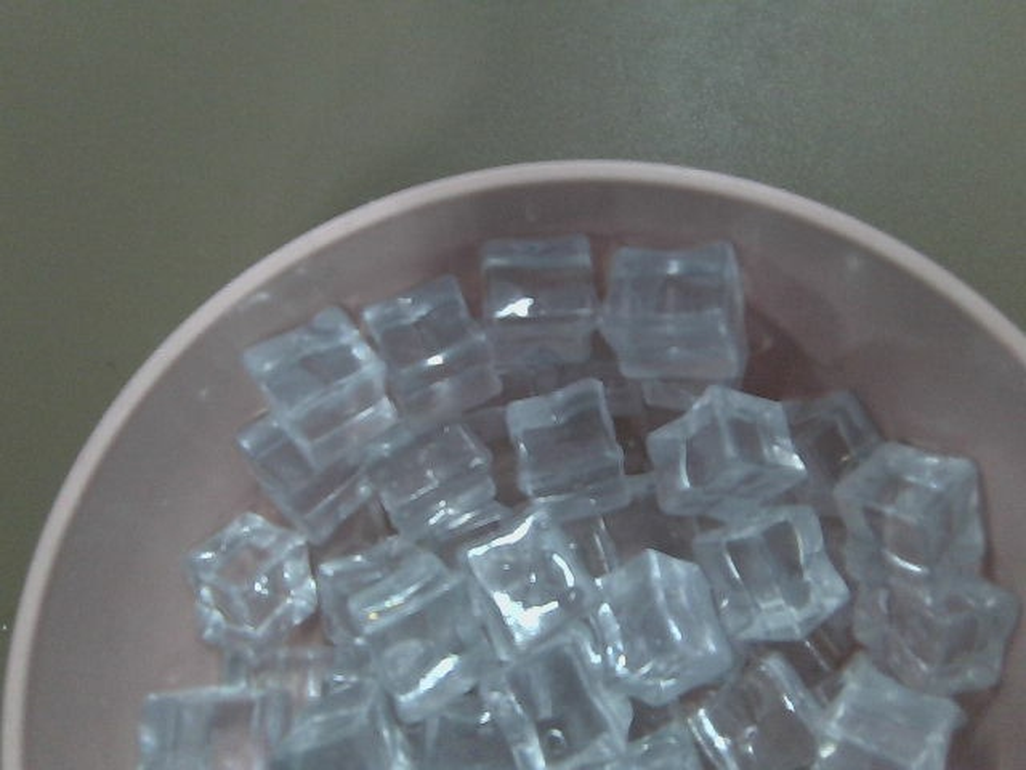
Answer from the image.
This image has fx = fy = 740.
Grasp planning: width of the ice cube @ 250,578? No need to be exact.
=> about 3 centimeters
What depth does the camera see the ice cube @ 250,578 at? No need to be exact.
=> about 17 centimeters
